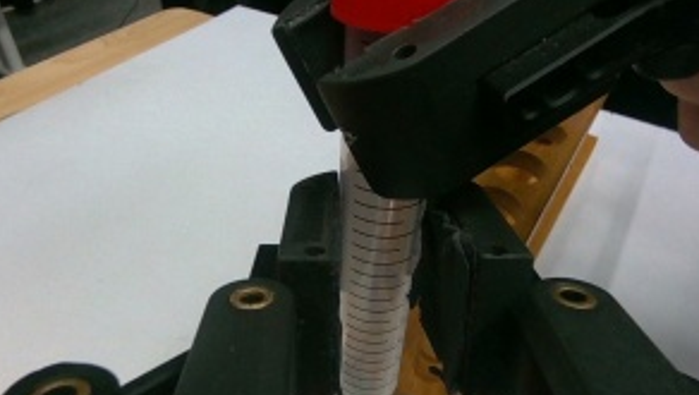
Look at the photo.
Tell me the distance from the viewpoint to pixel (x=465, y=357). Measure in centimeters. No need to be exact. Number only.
8
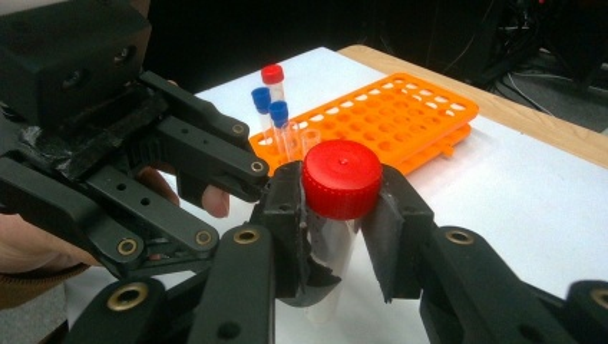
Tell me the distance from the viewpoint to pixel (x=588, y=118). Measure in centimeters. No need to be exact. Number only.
138
